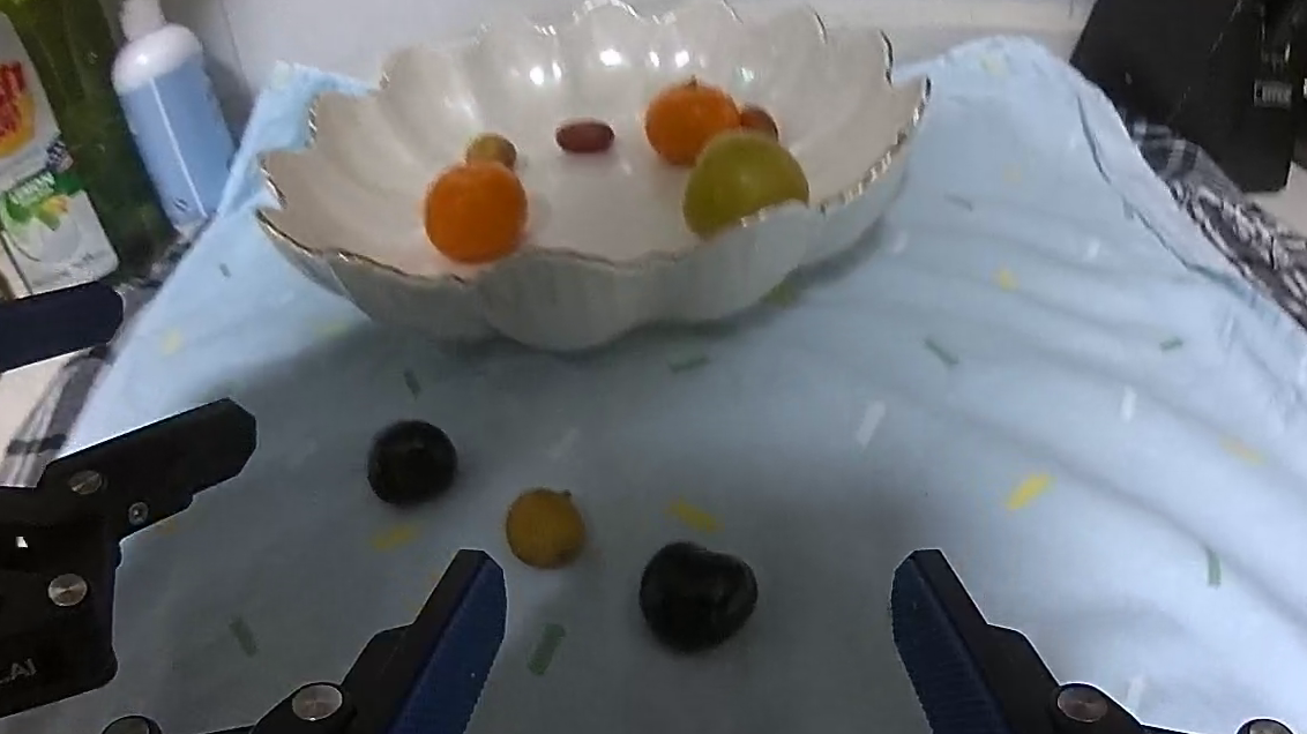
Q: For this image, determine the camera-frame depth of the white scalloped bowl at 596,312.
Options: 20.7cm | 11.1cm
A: 20.7cm
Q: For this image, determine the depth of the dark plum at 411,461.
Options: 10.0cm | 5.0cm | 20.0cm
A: 20.0cm
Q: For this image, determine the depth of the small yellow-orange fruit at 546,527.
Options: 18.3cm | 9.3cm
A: 18.3cm
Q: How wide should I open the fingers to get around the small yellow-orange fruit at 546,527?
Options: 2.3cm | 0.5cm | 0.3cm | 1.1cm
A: 2.3cm
